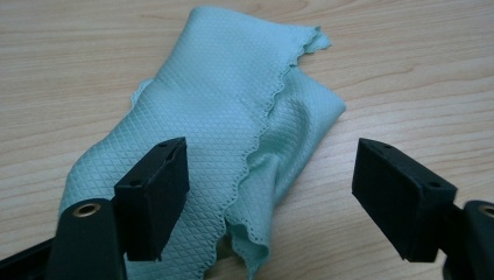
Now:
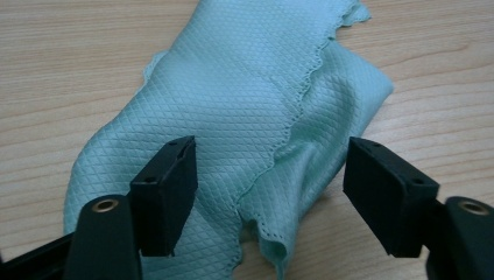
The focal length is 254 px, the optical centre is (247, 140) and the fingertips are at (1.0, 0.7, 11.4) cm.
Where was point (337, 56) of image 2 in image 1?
[296, 81]
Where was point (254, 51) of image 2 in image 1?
[226, 78]
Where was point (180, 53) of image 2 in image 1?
[162, 81]
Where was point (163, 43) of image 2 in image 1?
[149, 72]
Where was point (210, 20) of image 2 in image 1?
[188, 52]
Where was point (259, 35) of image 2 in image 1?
[231, 64]
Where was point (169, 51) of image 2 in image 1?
[154, 80]
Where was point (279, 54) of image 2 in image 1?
[247, 79]
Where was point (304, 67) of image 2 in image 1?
[269, 90]
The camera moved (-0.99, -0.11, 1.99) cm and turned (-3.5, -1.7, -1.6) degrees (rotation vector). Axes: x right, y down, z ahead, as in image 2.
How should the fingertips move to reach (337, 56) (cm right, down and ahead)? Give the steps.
Same point in image 1: (296, 81)
Lens distortion: small
With the camera's turn undone = (296, 81) rotated by (3.5, 1.7, 1.6) degrees = (307, 65)
Shift in x = 307 - 337 = -30 px
Pixels from centre = 307 - 247 = 60 px
Depth = (focal length * move right - pixels from centre * move ahead) / shift = (254 * (-0.99) - 60 * 1.99) / (-30) = (-251.46 - 119.4) / (-30) = -370.86 / (-30) = 12.4 cm
Right of the camera = (x - centre x) * depth / focal length = (337 - 247) * 12.4 / 254 = 4.4 cm
Down from the camera = (y - centre y) * depth / focal length = (56 - 140) * 12.4 / 254 = -4.1 cm
Offset = (right, down, depth) - fingertips = (4.4, -4.1, 12.4) - (1.0, 0.7, 11.4) = (3.4, -4.8, 1.0) cm
Would the fingertips close on that exact spot? no
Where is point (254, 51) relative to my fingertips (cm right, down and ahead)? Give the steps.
Same point in image 1: (226, 78)
Lens distortion: small
With the camera's turn undone = (226, 78) rotated by (3.5, 1.7, 1.6) degrees = (235, 61)
Shift in x = 235 - 254 = -19 px
Pixels from centre = 235 - 247 = -12 px
Depth = (focal length * move right - pixels from centre * move ahead) / shift = (254 * (-0.99) - (-12) * 1.99) / (-19) = (-251.46 - (-23.88)) / (-19) = -227.58 / (-19) = 12.0 cm
Right of the camera = (x - centre x) * depth / focal length = (254 - 247) * 12.0 / 254 = 0.3 cm
Down from the camera = (y - centre y) * depth / focal length = (51 - 140) * 12.0 / 254 = -4.2 cm
Offset = (right, down, depth) - fingertips = (0.3, -4.2, 12.0) - (1.0, 0.7, 11.4) = (-0.7, -4.9, 0.6) cm
Would the fingertips close on that exact spot? no
